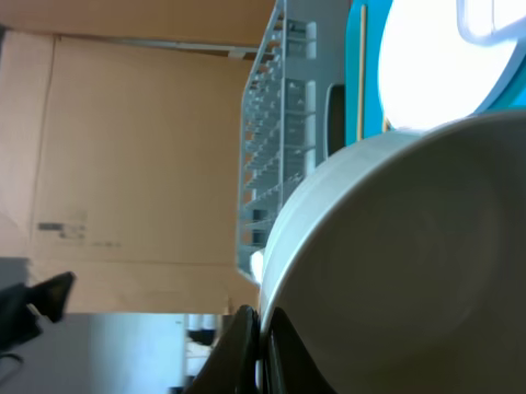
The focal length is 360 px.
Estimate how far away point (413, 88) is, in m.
0.359
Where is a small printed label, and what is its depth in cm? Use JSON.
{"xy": [60, 228], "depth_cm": 103.4}
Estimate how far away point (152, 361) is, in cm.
314.8
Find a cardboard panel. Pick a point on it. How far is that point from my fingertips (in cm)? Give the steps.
Where the fingertips would meet: pixel (259, 326), depth ≈ 9.5 cm
Cardboard panel: pixel (132, 142), depth ≈ 106.3 cm
Ahead = object depth − fingertip depth = 106.3 − 9.5 = 96.8 cm
Right of the fingertips ≈ -38.3 cm
Down from the fingertips ≈ -19.3 cm
Straight-line distance = √(ahead² + right² + down²) = √(96.8² + (-38.3)² + (-19.3)²) = 105.9 cm
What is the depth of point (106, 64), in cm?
104.8
